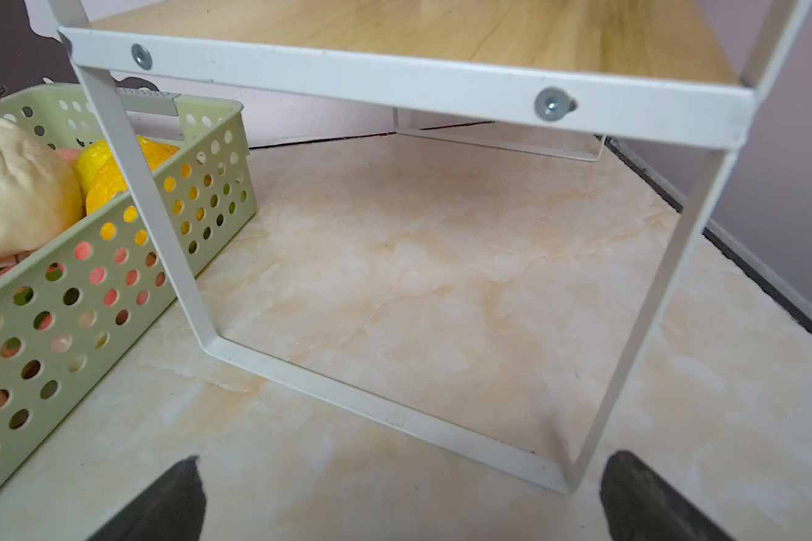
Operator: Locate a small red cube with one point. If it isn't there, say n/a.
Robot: n/a
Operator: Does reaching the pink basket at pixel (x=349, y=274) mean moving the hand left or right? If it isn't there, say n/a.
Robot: n/a
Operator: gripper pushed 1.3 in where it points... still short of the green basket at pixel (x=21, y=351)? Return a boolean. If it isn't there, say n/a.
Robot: True
